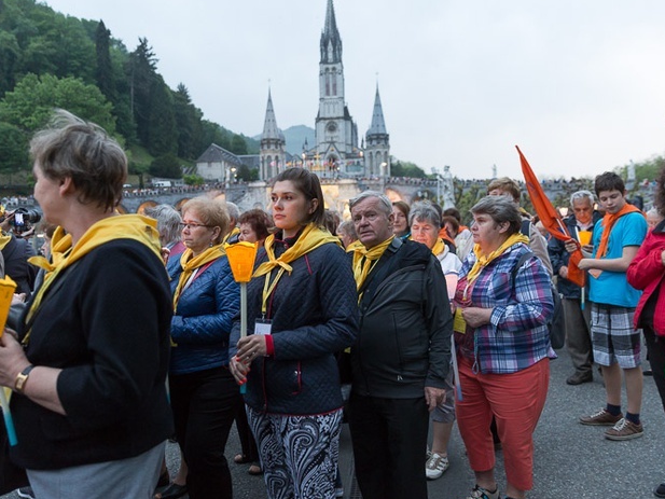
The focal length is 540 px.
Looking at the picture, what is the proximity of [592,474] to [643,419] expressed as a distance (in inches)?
55.5

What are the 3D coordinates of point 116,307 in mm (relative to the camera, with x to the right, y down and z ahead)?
(-664, 180, 1672)

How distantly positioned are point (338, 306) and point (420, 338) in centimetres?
64

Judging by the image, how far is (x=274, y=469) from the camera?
2919mm

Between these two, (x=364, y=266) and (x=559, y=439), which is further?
(x=559, y=439)

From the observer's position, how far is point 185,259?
3.80 m

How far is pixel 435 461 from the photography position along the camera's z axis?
4352 millimetres

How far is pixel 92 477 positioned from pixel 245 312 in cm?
106

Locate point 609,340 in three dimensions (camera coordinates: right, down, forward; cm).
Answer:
(256, 84, 487)

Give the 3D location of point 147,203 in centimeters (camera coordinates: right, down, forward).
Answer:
(-2082, -520, 6095)

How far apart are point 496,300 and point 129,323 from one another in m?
2.45

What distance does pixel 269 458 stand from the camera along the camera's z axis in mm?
2911

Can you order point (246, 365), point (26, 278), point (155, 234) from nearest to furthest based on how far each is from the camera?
point (155, 234) → point (246, 365) → point (26, 278)

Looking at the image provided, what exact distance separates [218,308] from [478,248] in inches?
74.4

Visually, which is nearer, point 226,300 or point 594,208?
point 226,300

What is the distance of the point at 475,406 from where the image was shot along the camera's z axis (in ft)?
11.8

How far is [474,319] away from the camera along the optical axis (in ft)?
11.1

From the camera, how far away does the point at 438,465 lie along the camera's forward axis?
4.34 m

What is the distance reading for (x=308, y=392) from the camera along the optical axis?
271 cm

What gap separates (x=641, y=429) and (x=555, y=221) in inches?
79.5

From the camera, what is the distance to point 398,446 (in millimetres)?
3040

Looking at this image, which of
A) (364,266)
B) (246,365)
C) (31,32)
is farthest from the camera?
(31,32)

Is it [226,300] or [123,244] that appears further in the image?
[226,300]
